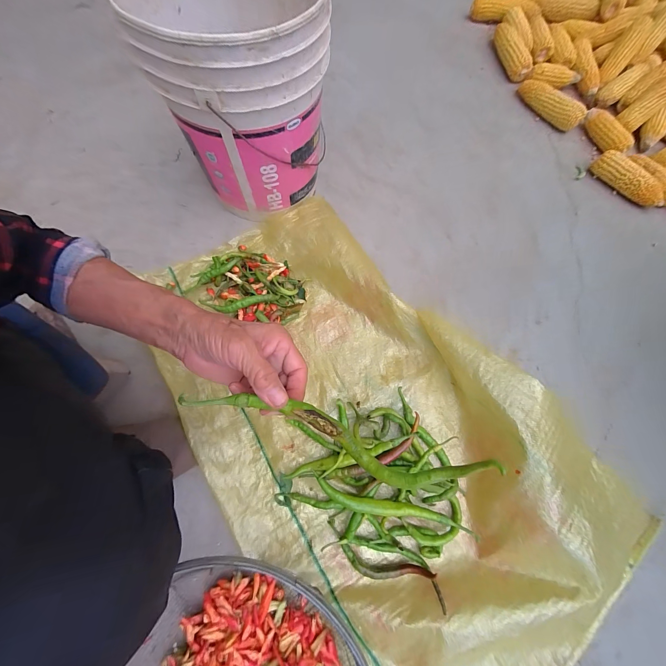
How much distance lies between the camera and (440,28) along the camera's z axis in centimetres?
84.4

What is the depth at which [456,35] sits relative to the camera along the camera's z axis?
0.84 metres

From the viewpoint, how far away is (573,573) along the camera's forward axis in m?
0.43

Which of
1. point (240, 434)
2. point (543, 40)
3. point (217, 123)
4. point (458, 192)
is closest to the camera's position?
point (217, 123)

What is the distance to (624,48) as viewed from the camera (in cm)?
75.6

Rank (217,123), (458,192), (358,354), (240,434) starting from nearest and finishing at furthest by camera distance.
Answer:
(217,123), (240,434), (358,354), (458,192)

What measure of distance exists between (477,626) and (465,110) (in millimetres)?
1114

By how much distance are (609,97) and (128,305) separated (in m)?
1.19

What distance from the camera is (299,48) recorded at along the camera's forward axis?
39.8 cm

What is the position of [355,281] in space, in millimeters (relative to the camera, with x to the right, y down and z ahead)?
(45, -104, 584)

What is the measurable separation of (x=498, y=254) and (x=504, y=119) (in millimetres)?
409

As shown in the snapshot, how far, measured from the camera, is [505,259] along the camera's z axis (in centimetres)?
66.1

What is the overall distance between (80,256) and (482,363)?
0.56 m

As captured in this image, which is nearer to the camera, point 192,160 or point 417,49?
point 192,160

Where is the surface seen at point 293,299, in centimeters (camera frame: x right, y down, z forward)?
(-8.6, -7.3, 62.9)

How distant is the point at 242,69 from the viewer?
391 millimetres

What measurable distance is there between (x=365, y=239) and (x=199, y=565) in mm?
658

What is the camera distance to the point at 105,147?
75.5cm

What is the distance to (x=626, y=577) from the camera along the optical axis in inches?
19.18

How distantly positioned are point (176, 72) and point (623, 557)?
3.340 ft

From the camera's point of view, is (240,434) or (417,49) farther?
(417,49)

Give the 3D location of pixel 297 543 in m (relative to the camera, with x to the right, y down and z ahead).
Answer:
(-0.060, 0.362, 0.497)
